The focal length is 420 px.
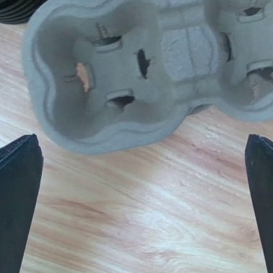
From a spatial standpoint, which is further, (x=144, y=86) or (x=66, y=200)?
(x=66, y=200)

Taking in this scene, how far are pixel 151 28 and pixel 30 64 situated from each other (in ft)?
0.284

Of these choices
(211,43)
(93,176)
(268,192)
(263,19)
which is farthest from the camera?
(93,176)

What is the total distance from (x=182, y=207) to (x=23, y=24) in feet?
0.724

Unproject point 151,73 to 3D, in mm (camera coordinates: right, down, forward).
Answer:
(11, -45, 297)

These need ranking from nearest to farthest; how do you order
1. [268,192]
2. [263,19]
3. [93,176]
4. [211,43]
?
[268,192] → [211,43] → [263,19] → [93,176]

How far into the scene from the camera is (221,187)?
0.385 metres

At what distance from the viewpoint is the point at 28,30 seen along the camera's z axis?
264mm

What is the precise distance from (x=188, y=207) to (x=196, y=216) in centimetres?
1.1

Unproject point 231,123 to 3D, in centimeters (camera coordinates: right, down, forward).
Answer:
(8.6, -1.2, 37.8)

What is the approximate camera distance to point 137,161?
0.383 meters

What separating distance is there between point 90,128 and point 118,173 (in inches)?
4.28

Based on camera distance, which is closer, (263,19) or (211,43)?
(211,43)

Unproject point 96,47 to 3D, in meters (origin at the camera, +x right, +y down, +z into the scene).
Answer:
(-0.029, -0.066, 0.302)

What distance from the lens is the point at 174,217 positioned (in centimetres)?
38.9

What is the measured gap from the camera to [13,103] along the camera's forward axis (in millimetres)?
378

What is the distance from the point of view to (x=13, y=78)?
1.229 ft

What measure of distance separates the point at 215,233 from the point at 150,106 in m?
0.156

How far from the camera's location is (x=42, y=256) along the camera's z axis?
1.298 feet

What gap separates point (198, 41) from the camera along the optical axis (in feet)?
0.854

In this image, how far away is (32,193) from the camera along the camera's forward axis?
141 millimetres

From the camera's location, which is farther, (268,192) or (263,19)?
(263,19)

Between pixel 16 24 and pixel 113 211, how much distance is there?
191 millimetres
